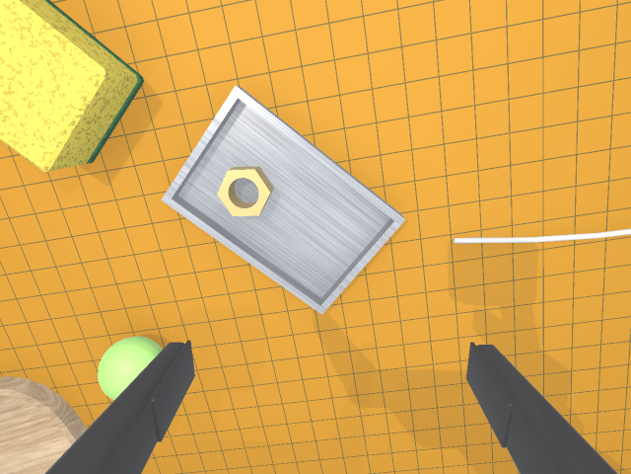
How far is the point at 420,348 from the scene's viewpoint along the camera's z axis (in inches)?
10.03

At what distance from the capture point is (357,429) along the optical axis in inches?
10.89

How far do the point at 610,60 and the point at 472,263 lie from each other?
126 mm

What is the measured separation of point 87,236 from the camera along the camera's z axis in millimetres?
242

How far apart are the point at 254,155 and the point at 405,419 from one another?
206mm

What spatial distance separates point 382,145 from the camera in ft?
0.71

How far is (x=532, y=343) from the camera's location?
25.0 centimetres

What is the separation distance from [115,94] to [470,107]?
0.607ft

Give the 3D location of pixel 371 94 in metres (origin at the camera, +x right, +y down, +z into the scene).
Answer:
(0.030, -0.077, 0.209)

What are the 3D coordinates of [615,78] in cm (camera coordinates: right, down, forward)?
(15.6, -8.2, 20.2)

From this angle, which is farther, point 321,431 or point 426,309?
point 321,431

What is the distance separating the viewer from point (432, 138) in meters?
0.21

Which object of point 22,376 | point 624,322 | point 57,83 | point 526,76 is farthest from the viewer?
point 22,376

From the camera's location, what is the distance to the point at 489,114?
0.21 meters

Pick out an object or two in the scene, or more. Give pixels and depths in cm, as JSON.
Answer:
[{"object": "sponge", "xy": [57, 86], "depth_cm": 17.7}, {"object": "tray", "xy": [300, 211], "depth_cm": 22.8}, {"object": "ball", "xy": [125, 363], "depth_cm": 22.8}, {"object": "nut", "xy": [235, 200], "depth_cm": 21.9}]

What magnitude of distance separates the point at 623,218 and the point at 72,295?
1.124 ft

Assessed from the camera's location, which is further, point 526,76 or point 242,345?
point 242,345

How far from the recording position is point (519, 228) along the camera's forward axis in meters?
0.23
